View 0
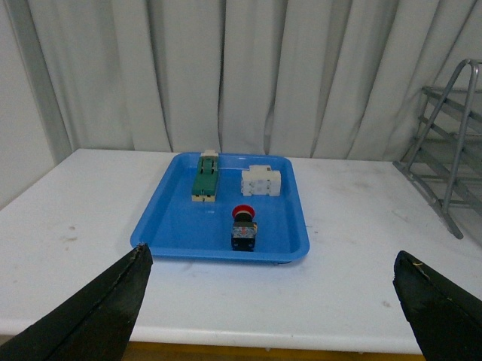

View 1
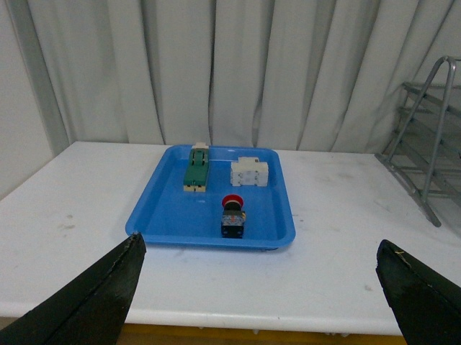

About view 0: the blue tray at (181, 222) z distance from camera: 53 cm.
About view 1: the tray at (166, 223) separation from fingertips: 42 cm.
